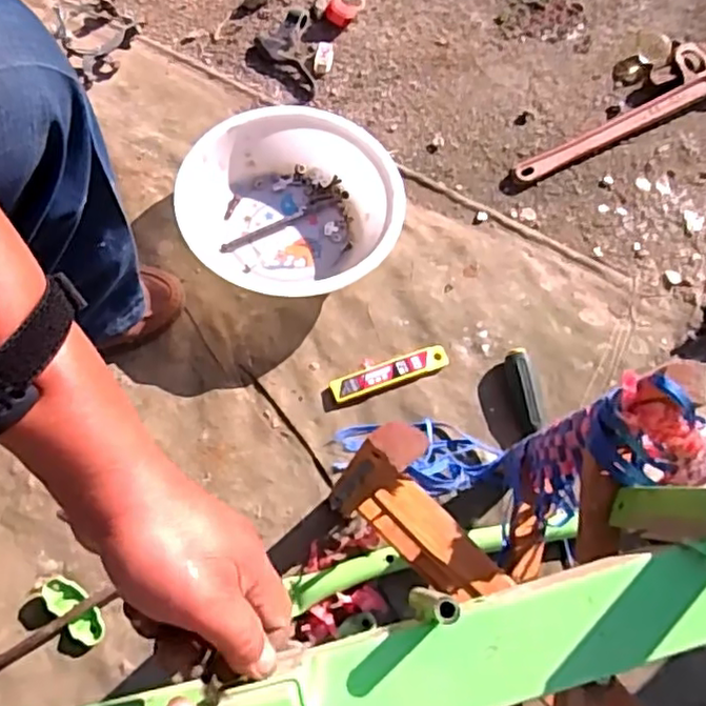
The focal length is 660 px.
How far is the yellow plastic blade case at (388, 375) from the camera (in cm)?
72.3
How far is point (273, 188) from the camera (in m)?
0.735
